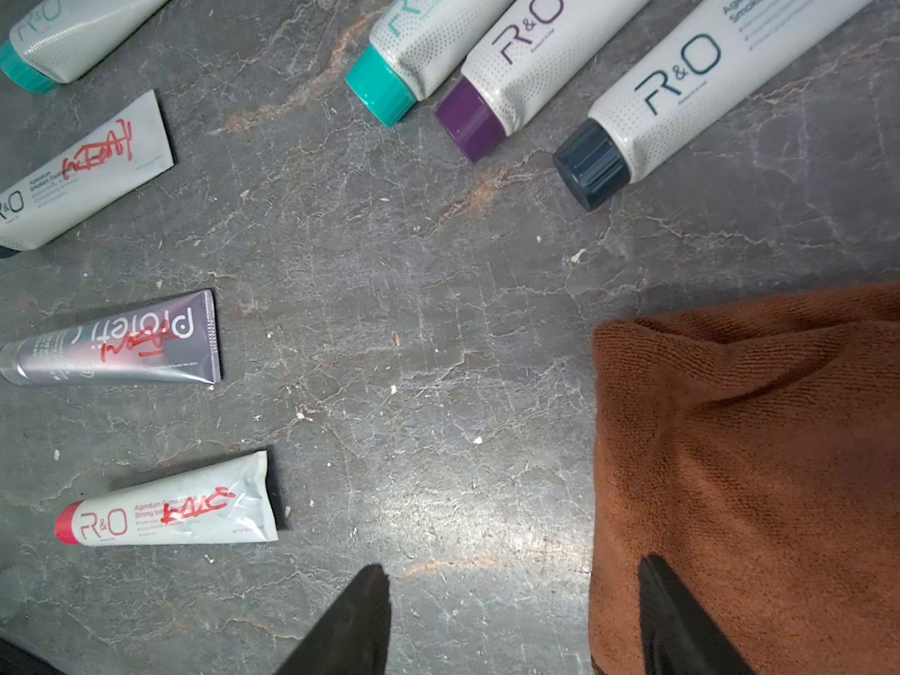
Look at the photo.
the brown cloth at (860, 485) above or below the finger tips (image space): Above.
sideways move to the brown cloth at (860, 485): 12 centimetres to the right.
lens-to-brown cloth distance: 14 centimetres.
